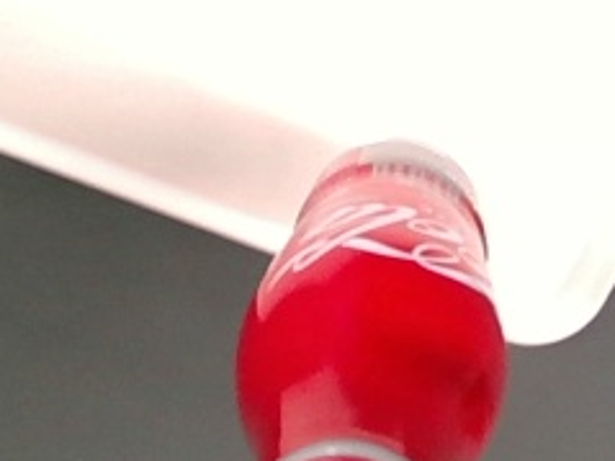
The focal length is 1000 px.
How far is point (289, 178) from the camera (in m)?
0.432
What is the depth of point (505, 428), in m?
0.488
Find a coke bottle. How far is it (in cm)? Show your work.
Position in the image: (366, 307)
Opposite edges: (245, 425), (484, 443)
Span in pixels = sqrt((484 - 245)^2 + (443 - 425)^2) = 240 px
Physical span ≈ 4.2 cm
Distance = focal length * physical span / span in pixels = 1000 * 4.2 / 240 = 17.5 cm
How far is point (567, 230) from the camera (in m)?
0.451
